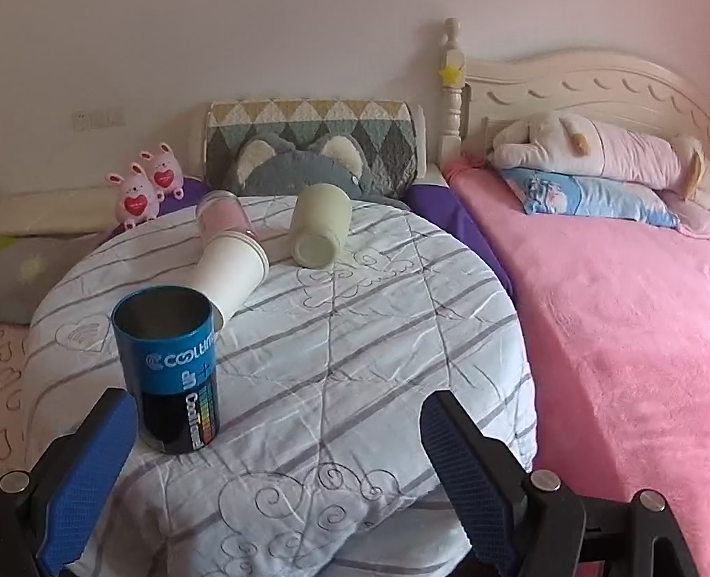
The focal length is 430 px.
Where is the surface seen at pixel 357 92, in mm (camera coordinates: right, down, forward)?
(28, -665, 1350)

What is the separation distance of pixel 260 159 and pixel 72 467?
1.192 meters

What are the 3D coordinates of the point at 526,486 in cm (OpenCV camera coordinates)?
(3.8, 4.1, 7.8)

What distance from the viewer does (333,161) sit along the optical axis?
1161 mm

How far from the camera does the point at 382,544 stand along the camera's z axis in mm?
319

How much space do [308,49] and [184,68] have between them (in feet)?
1.472

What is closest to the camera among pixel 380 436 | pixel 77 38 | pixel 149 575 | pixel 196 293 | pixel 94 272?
pixel 196 293

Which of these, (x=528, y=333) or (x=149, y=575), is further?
(x=528, y=333)

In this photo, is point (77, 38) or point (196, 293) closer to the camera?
point (196, 293)

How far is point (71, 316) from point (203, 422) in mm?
248

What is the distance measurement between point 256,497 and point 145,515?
94 millimetres

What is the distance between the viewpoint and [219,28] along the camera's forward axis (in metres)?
1.212

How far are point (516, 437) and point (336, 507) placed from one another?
0.241 meters

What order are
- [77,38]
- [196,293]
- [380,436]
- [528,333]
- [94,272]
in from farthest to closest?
[77,38], [528,333], [94,272], [380,436], [196,293]

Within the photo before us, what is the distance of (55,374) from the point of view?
318 millimetres

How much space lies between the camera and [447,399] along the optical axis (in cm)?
10.9

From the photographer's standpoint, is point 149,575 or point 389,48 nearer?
point 149,575

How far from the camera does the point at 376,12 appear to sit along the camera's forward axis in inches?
47.42

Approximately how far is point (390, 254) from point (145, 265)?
0.318 m

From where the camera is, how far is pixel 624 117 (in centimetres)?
132.3

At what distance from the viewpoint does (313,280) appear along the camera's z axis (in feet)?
1.607

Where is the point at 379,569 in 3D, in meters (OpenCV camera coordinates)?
(0.031, 0.237, 0.308)

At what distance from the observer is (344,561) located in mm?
323
